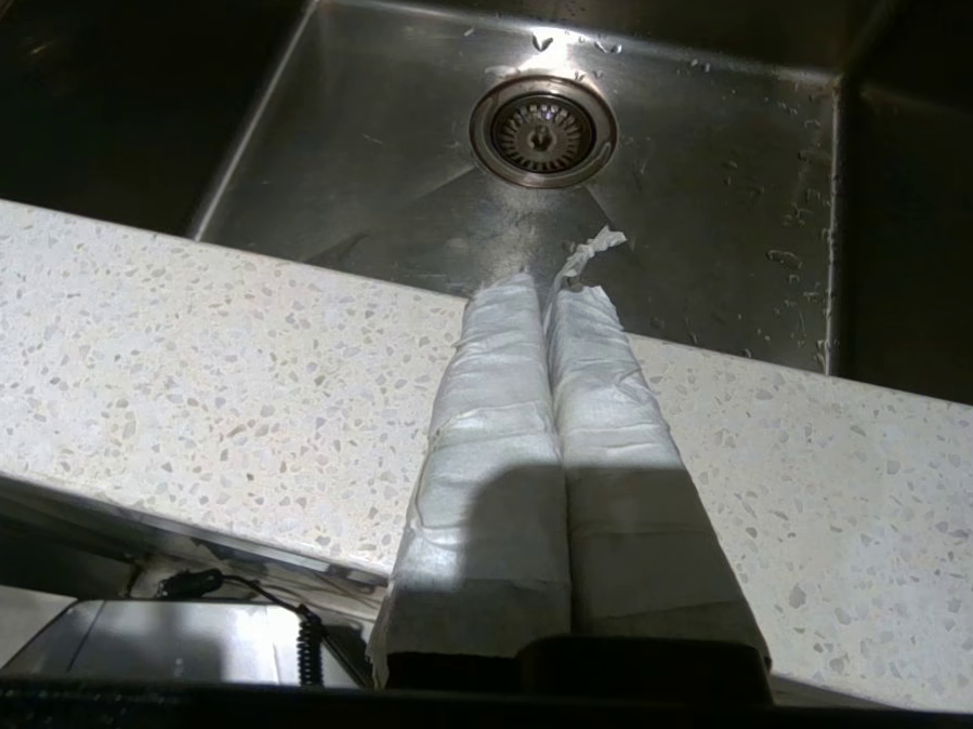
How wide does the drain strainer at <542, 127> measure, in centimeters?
My estimate is 11.8 centimeters.
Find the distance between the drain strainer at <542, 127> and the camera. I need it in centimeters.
The depth is 57.8 centimeters.
